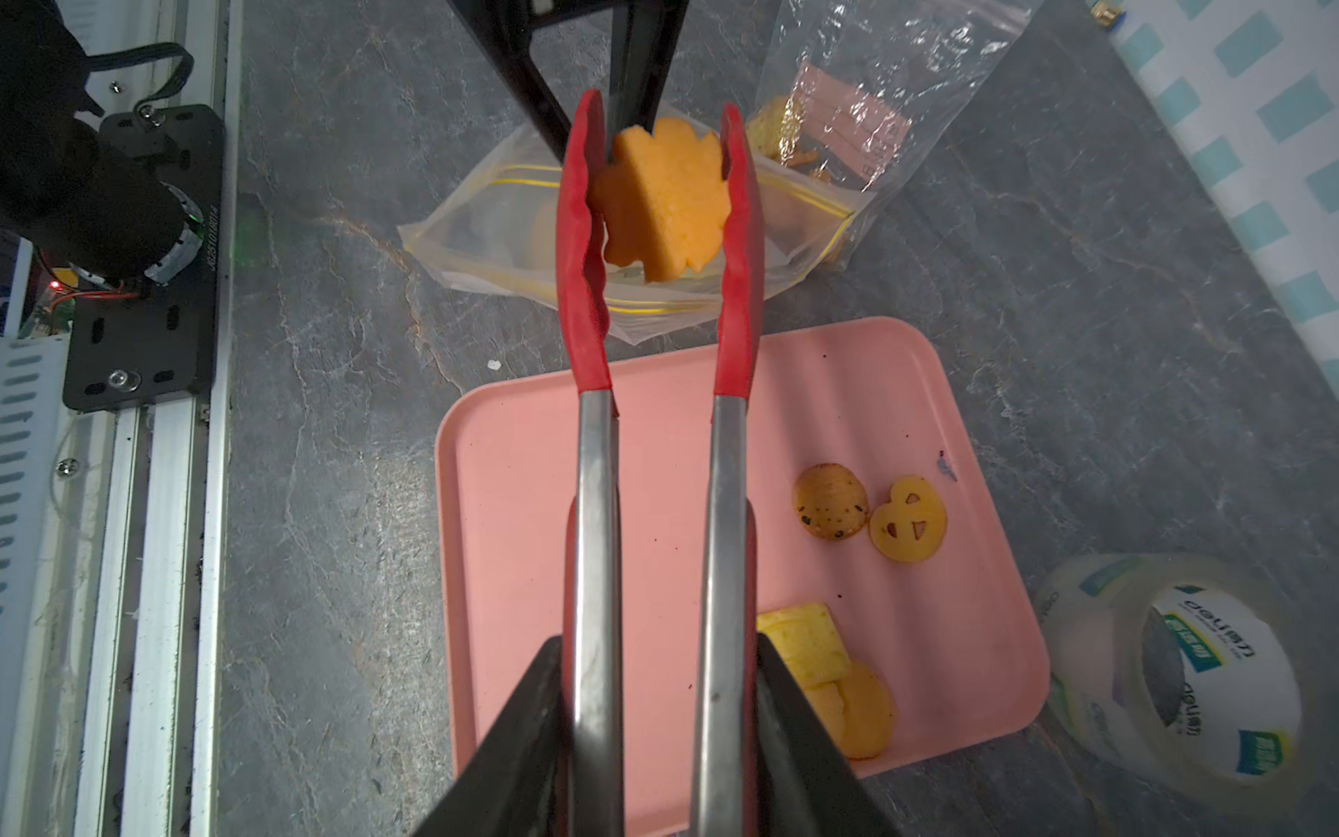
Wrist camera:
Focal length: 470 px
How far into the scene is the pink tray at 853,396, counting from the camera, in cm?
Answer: Roughly 29.6cm.
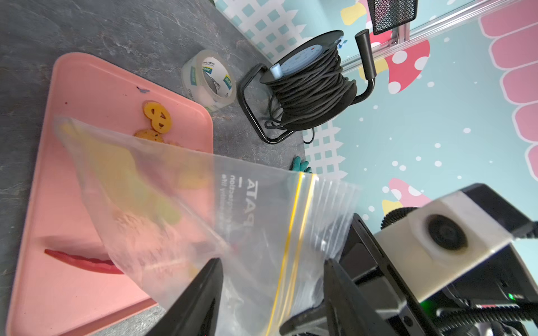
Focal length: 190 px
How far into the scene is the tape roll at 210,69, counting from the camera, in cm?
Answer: Roughly 41.0cm.
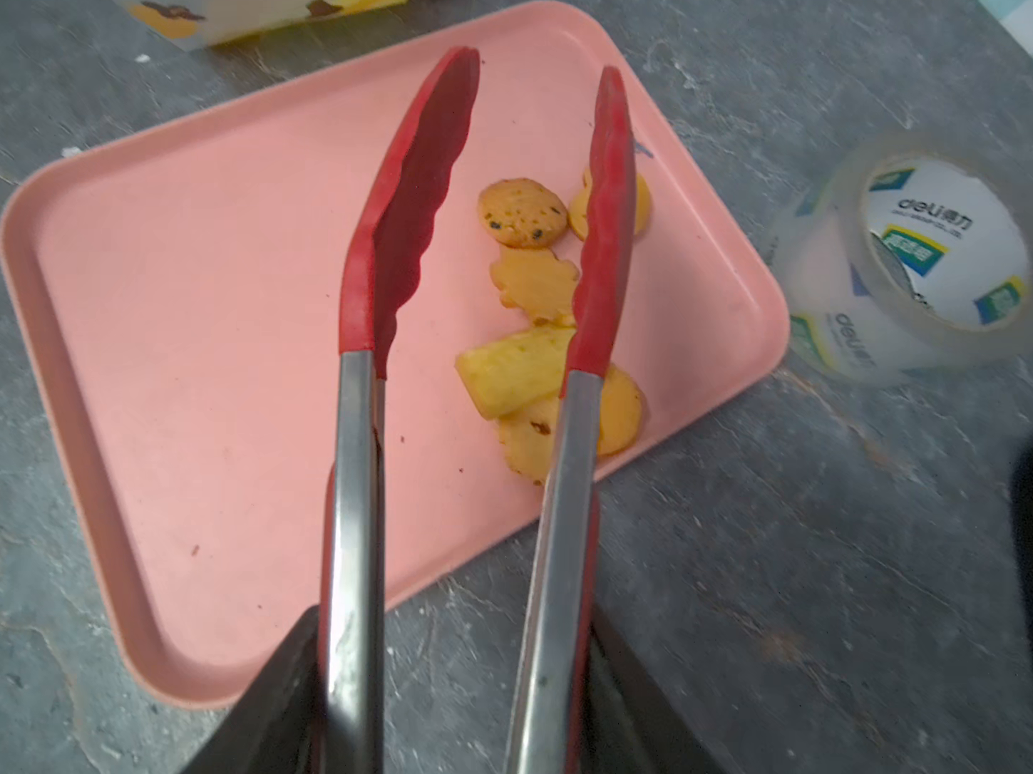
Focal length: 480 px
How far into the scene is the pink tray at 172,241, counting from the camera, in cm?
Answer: Roughly 21.7cm.
